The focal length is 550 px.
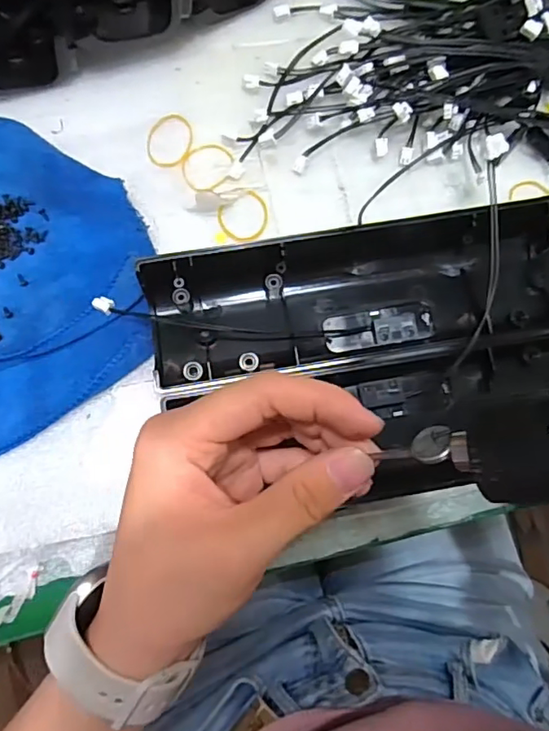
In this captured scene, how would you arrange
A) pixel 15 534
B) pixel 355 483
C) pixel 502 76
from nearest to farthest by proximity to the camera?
pixel 355 483 < pixel 15 534 < pixel 502 76

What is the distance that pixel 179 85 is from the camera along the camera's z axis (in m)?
0.334

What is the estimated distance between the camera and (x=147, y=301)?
301mm

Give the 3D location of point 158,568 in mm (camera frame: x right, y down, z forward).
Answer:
(-39, 69, 186)

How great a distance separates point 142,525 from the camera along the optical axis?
191 millimetres

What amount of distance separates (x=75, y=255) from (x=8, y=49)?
0.129 meters

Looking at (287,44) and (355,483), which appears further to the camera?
(287,44)

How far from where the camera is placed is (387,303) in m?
0.311

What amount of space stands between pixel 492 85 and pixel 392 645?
1.275 ft

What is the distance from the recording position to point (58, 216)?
30.5 centimetres

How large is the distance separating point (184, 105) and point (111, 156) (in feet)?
0.181

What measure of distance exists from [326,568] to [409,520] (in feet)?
0.893

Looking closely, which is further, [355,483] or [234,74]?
[234,74]

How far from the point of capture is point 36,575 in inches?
11.24

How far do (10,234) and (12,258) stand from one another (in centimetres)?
1.4

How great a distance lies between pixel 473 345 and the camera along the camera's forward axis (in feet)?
0.954

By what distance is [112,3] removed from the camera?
313 mm

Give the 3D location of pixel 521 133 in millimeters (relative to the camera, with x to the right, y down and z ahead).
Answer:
(147, -138, 326)

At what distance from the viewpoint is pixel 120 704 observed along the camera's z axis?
0.196 metres

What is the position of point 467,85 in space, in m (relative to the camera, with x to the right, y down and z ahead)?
(0.112, -0.163, 0.318)

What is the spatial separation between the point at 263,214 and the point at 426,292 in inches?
4.12

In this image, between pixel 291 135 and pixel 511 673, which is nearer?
pixel 291 135

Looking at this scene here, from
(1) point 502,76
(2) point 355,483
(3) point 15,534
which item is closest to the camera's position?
(2) point 355,483
